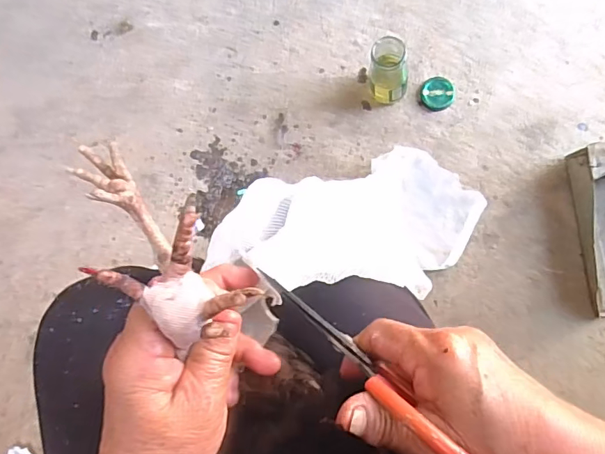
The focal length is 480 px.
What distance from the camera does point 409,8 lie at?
2.591 feet

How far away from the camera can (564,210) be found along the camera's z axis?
0.734 meters

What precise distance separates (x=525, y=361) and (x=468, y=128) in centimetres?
37.4

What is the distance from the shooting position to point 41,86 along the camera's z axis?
2.811ft

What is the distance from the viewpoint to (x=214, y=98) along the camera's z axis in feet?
2.697

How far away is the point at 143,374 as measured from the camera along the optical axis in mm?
237

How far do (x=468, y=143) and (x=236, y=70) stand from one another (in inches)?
16.02

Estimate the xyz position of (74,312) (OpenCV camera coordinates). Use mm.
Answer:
(-168, 63, 364)

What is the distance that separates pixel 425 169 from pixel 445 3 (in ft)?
0.929

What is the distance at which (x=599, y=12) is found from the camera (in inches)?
29.49

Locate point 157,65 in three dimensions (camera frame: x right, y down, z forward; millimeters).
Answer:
(-249, -278, 844)

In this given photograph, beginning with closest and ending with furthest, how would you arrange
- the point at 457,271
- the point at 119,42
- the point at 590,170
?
1. the point at 590,170
2. the point at 457,271
3. the point at 119,42

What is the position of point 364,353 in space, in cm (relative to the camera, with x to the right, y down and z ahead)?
(3.5, 7.0, 26.4)

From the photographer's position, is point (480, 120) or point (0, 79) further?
point (0, 79)

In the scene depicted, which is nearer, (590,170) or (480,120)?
(590,170)

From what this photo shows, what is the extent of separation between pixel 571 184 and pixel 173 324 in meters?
0.681

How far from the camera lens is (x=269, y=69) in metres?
0.814

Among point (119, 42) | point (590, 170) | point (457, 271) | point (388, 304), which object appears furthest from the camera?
point (119, 42)

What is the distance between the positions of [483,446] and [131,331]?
17.5cm

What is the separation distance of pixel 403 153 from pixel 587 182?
273 mm

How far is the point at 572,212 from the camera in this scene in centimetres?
72.8

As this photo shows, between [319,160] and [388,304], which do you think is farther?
[319,160]

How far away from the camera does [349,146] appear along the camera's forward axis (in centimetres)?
78.6
